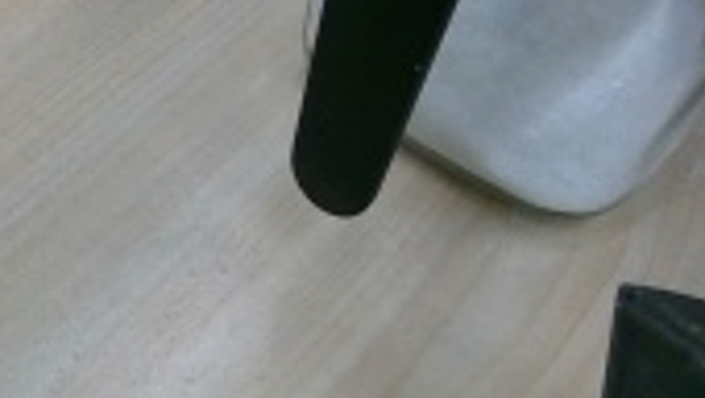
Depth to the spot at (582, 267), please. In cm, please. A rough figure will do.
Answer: That's 17 centimeters.
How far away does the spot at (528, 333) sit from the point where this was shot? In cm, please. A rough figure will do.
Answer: The camera is 16 centimeters from the spot at (528, 333).
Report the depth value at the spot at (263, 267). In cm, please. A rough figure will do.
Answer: It's roughly 16 centimeters from the lens.
